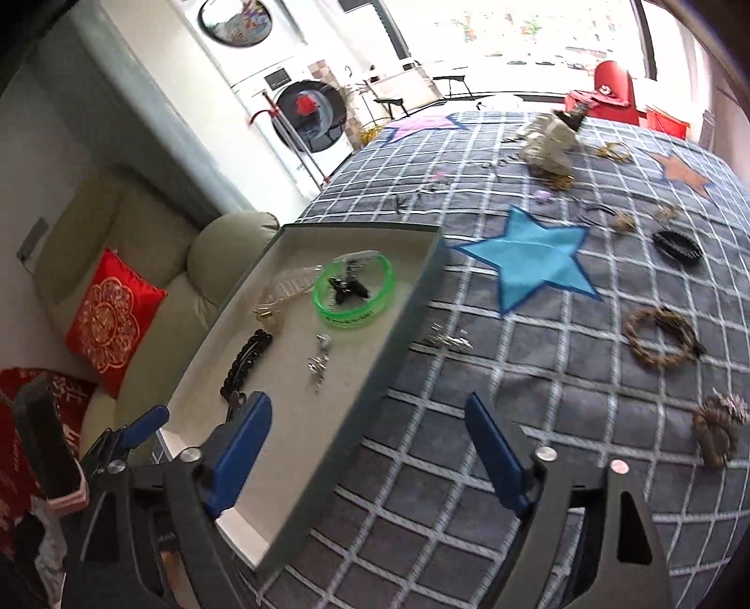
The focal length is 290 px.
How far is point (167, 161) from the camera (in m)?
0.668
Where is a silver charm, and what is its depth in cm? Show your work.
Pixel: (438, 339)
Edge pixels: (431, 334), (471, 343)
Span in the image = √((471 − 431)² + (343 − 334)²) = 41 px
Actual span ≈ 3.0 cm
Distance from the camera = focal length × actual span ÷ span in the image = 290 × 3.0 ÷ 41 = 21.2 cm
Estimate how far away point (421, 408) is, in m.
0.183
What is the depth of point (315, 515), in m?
0.158
